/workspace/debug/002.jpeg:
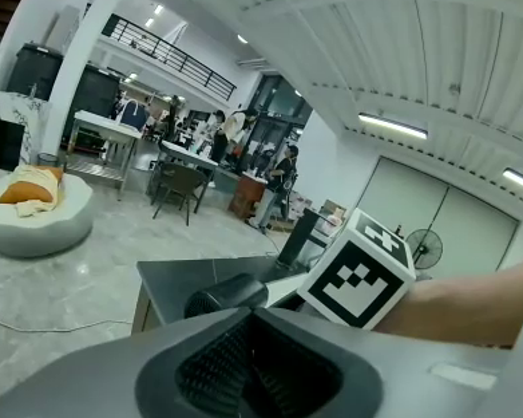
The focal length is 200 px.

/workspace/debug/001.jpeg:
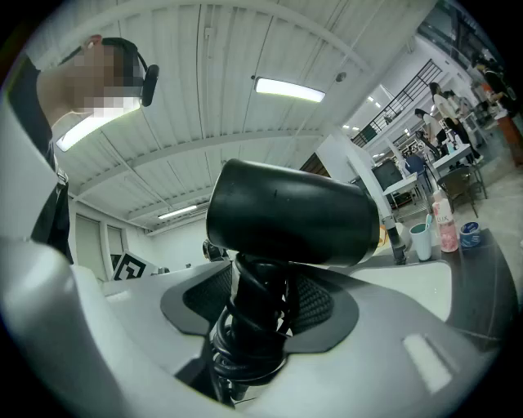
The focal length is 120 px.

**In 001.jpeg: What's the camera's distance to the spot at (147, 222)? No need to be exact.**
The camera sees the spot at (147, 222) at a depth of 11 feet.

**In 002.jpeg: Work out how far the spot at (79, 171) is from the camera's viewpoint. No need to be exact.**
In camera coordinates, the spot at (79, 171) has a depth of 6 feet.

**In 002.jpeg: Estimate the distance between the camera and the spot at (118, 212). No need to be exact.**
The distance between the lens and the spot at (118, 212) is 6 feet.

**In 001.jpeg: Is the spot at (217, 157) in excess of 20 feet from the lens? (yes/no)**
no

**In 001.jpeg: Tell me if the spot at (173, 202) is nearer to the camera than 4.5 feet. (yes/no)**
no

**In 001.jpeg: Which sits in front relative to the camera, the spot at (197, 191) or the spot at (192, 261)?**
When the spot at (197, 191) and the spot at (192, 261) are compared by distance to the camera, the closer is the spot at (197, 191).

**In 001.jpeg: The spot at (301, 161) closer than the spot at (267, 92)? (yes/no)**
no

